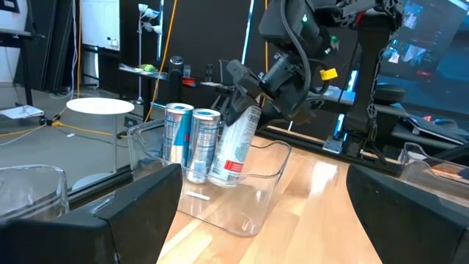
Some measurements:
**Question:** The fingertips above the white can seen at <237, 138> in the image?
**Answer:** No.

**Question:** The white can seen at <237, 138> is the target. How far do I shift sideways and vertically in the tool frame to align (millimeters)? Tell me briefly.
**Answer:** You'd move 10 millimeters left and 72 millimeters down.

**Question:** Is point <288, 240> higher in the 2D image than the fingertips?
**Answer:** No.

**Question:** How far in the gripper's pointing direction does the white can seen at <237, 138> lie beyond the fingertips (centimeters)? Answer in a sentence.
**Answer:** Moving straight along its axis, the tool tip reaches the level of the white can seen at <237, 138> after 23.3 centimeters.

